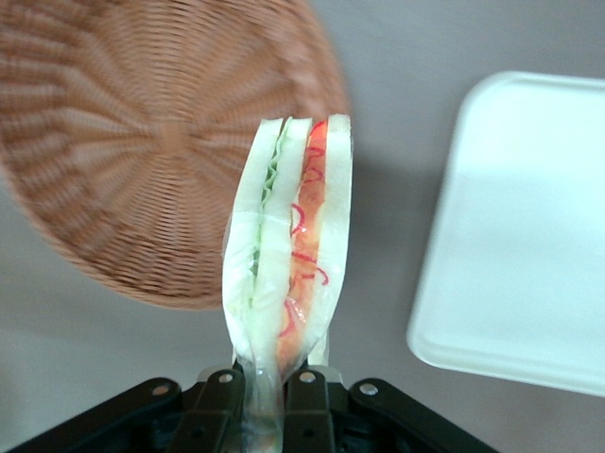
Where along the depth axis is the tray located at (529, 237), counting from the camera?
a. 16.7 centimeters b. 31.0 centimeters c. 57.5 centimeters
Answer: b. 31.0 centimeters
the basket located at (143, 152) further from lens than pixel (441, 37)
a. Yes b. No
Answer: a. Yes
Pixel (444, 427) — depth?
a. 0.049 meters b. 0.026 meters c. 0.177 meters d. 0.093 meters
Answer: d. 0.093 meters
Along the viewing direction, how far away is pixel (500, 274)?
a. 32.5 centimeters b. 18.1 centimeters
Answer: a. 32.5 centimeters
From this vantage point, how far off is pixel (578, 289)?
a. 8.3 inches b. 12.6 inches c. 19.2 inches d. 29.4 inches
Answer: b. 12.6 inches
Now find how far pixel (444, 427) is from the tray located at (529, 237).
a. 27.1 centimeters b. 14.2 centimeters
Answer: a. 27.1 centimeters
